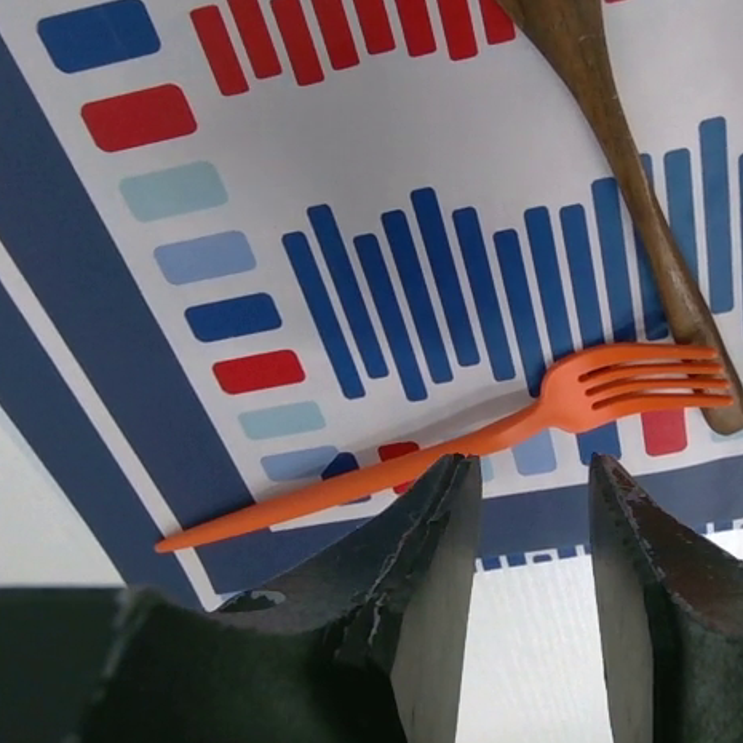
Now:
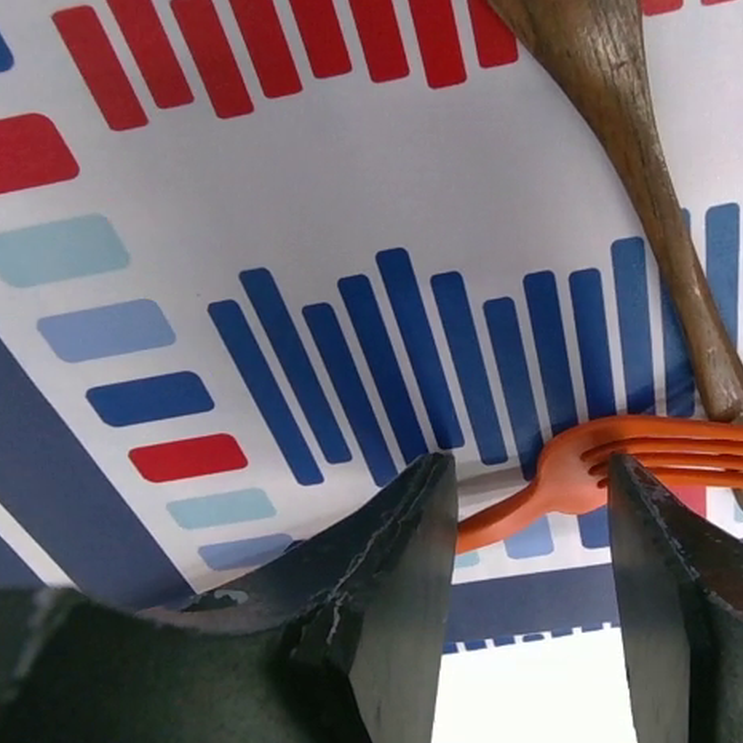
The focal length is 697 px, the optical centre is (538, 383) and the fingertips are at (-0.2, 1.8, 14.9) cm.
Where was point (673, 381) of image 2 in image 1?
[649, 307]
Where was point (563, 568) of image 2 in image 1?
[565, 485]
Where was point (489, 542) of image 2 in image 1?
[501, 451]
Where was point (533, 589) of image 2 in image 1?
[540, 506]
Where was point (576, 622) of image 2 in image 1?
[579, 540]
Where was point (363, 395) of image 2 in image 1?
[399, 316]
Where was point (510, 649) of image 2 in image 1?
[522, 571]
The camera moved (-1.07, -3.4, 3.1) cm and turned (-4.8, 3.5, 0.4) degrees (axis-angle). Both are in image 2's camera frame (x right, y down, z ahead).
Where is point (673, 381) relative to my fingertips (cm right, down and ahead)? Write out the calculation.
In image 1: (649, 307)
Lens distortion: small
Without the rotation = (649, 307) rotated by (4.8, -3.5, -0.4) degrees = (606, 247)
Disparity in y = 247 - 381 = -134 px
Pixels from centre = 247 - 383 = -136 px
Depth = (focal length * move down - pixels from centre * move ahead) / disparity = (697 * (-3.4) - (-136) * 3.1) / (-134) = (-2369.8 - (-421.6)) / (-134) = -1948.2 / (-134) = 14.5 cm
Right of the camera = (x - centre x) * depth / focal length = (673 - 538) * 14.5 / 697 = 2.8 cm
Down from the camera = (y - centre y) * depth / focal length = (381 - 383) * 14.5 / 697 = 0.0 cm
From the fingertips = (right, down, depth) - fingertips = (2.8, 0.0, 14.5) - (-0.2, 1.8, 14.9) = (3.0, -1.8, -0.4) cm
Between the fingers? maybe
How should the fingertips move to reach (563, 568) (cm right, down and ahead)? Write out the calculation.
In image 1: (565, 485)
Lens distortion: small
Without the rotation = (565, 485) rotated by (4.8, -3.5, -0.4) degrees = (523, 426)
Disparity in y = 426 - 568 = -142 px
Pixels from centre = 426 - 383 = 43 px
Depth = (focal length * move down - pixels from centre * move ahead) / disparity = (697 * (-3.4) - 43 * 3.1) / (-142) = (-2369.8 - 133.3) / (-142) = -2503.1 / (-142) = 17.6 cm
Right of the camera = (x - centre x) * depth / focal length = (563 - 538) * 17.6 / 697 = 0.6 cm
Down from the camera = (y - centre y) * depth / focal length = (568 - 383) * 17.6 / 697 = 4.7 cm
From the fingertips = (right, down, depth) - fingertips = (0.6, 4.7, 17.6) - (-0.2, 1.8, 14.9) = (0.8, 2.9, 2.7) cm
Between the fingers? no
